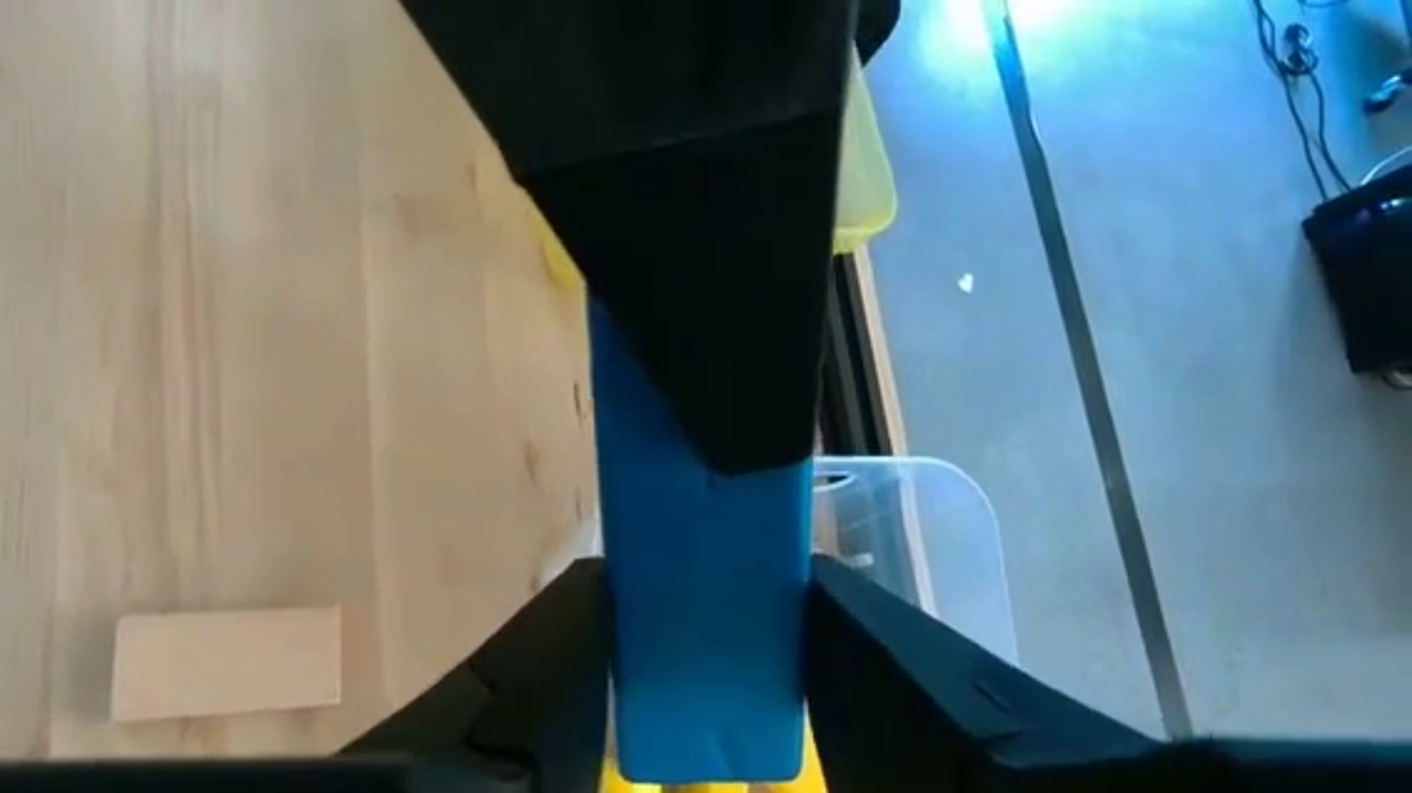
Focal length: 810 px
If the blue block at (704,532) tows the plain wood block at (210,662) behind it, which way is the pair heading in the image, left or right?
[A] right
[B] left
A
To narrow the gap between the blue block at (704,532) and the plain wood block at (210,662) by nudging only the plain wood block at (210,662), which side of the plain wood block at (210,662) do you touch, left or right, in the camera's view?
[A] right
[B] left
B
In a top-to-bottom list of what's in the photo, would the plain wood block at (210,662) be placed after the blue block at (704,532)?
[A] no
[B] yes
B
